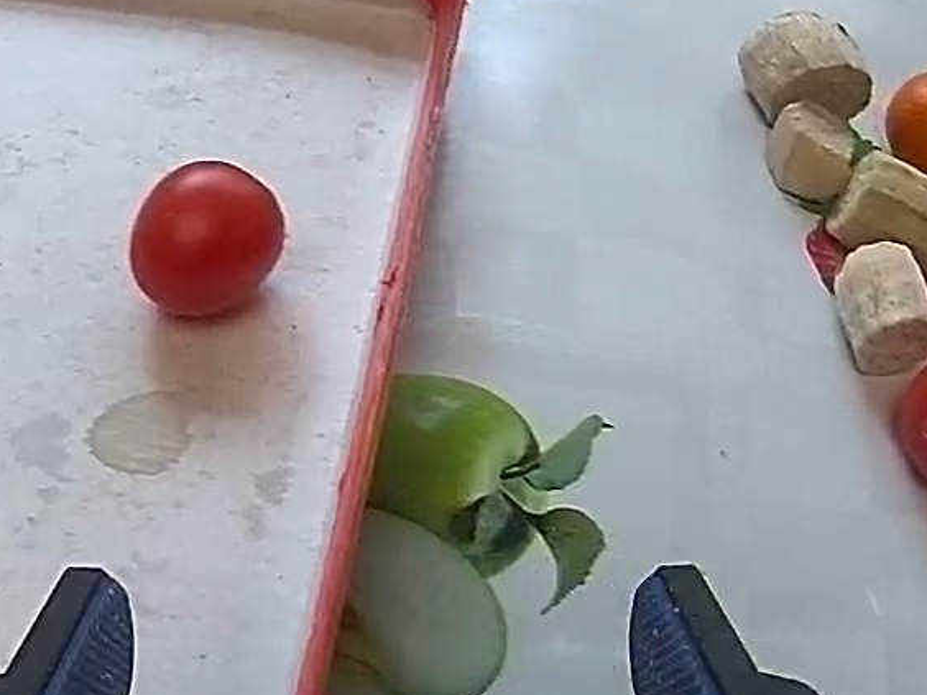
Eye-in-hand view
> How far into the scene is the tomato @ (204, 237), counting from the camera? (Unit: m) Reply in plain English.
From the lens, the tomato @ (204, 237) is about 0.205m away.
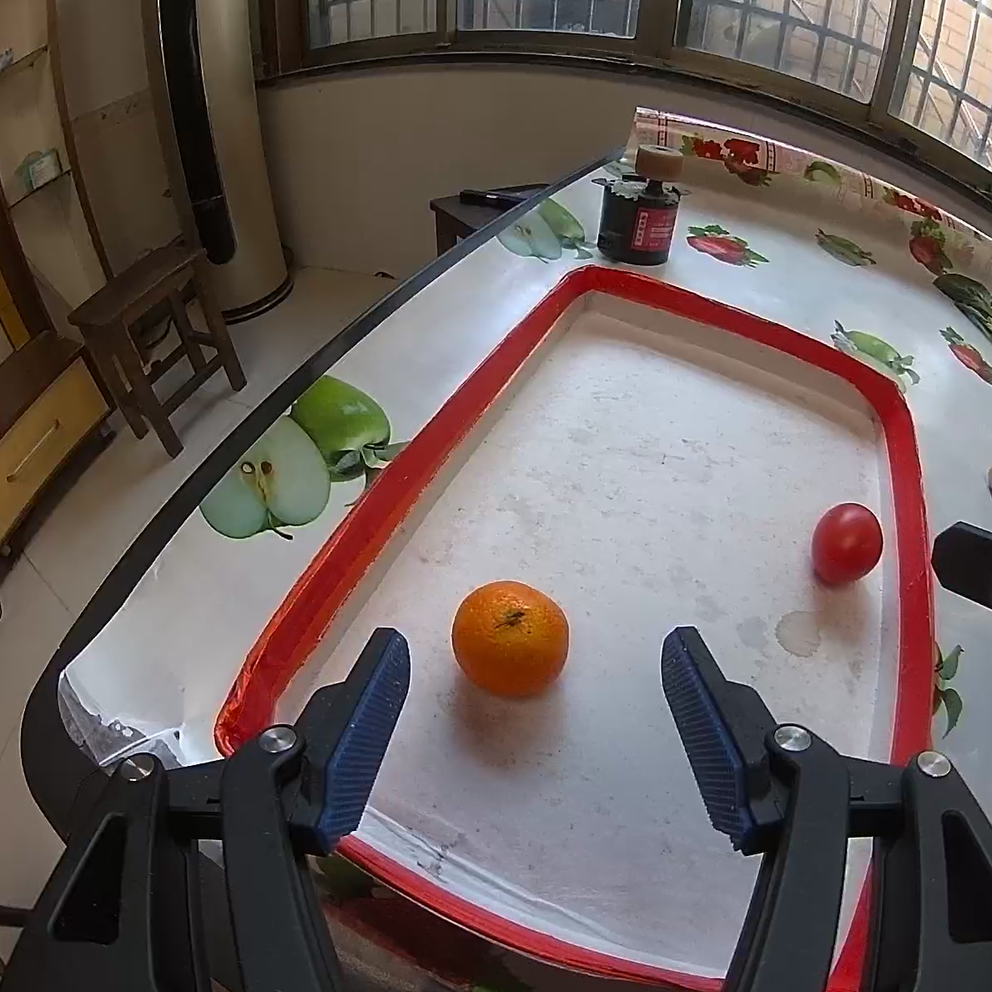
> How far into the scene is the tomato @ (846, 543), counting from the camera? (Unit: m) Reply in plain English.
From the lens, the tomato @ (846, 543) is about 0.172m away.
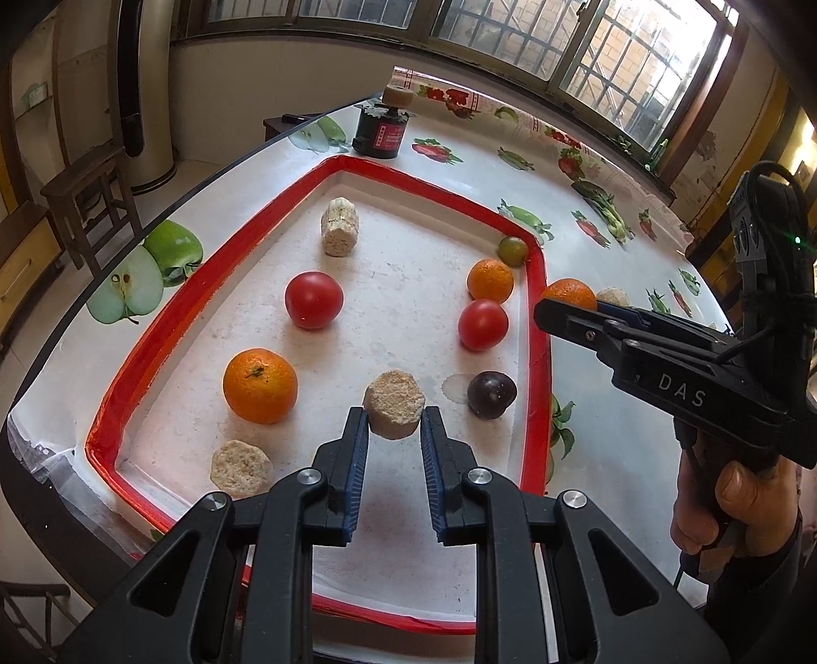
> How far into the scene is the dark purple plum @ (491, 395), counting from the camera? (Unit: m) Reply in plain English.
From the lens, the dark purple plum @ (491, 395) is about 0.160m away.
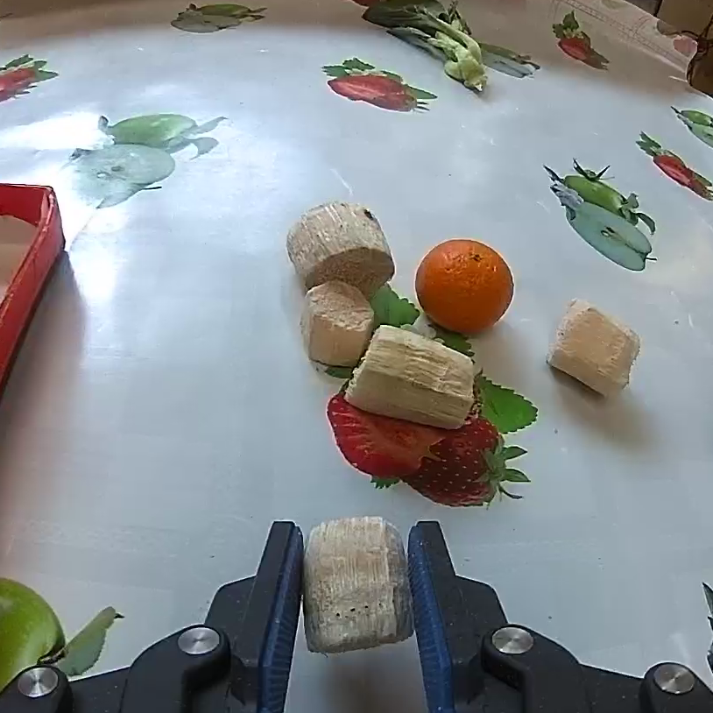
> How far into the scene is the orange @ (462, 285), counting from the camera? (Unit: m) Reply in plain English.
From the lens, the orange @ (462, 285) is about 0.184m away.
